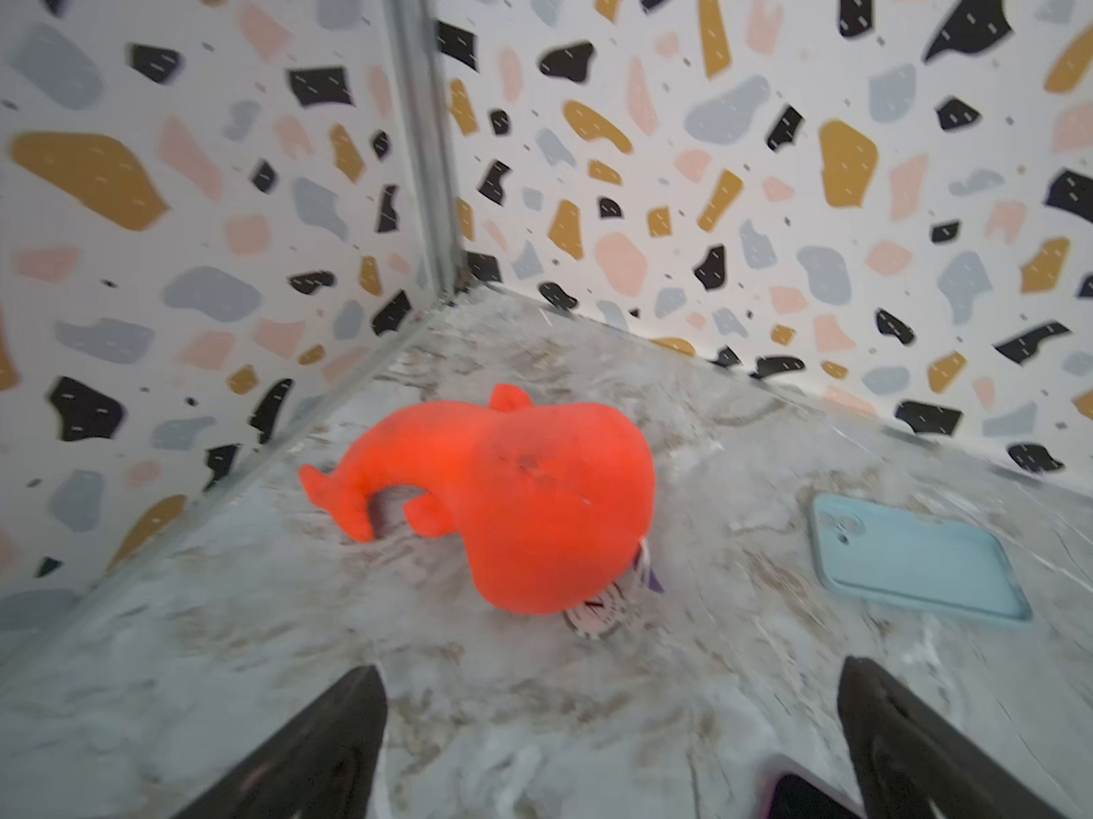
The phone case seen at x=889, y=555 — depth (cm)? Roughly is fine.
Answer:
34 centimetres
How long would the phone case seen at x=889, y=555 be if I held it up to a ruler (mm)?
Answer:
150 millimetres
